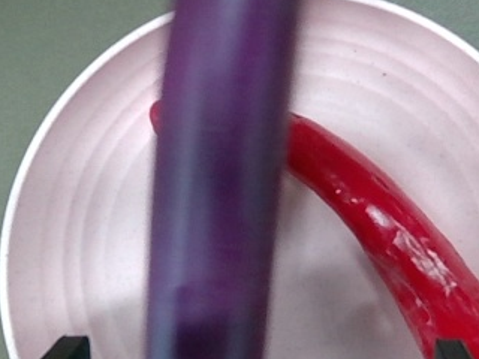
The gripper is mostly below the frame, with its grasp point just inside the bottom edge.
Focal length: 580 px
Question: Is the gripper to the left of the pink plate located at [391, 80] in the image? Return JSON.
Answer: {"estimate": true}

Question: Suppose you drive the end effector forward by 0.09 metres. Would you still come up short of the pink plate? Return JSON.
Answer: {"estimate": false}

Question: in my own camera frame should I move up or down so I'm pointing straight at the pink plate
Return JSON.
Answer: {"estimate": "up"}

